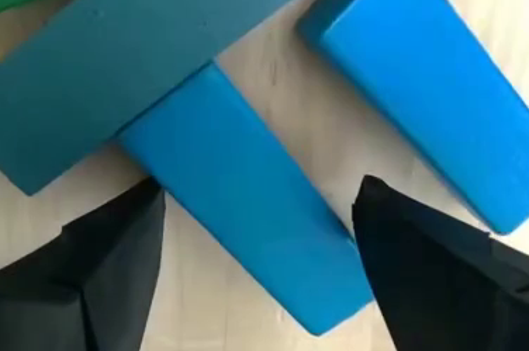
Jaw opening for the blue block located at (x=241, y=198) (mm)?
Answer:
25 mm
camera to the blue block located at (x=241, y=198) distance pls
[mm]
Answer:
98 mm
